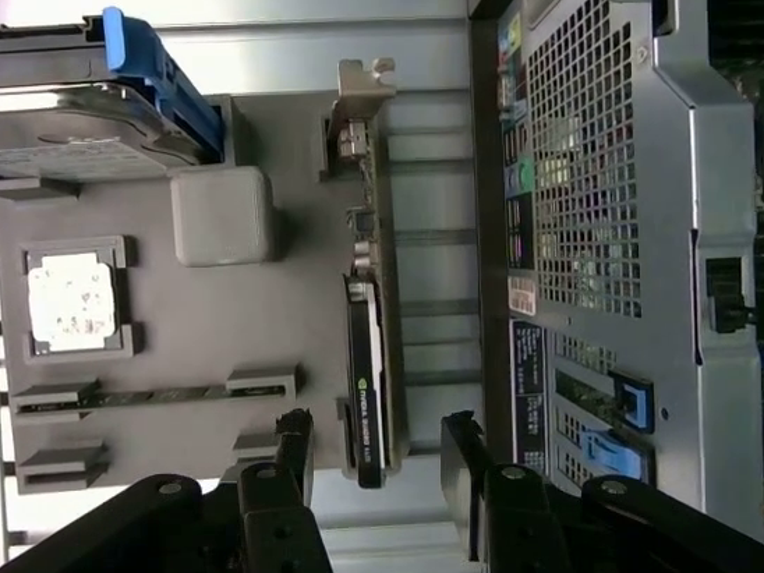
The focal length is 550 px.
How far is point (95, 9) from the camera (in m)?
0.304
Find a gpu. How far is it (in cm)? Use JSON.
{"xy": [365, 356], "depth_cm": 22.9}
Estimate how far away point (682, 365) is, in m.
0.149
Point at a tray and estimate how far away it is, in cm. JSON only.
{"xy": [183, 342], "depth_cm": 30.2}
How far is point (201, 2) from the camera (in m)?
0.304
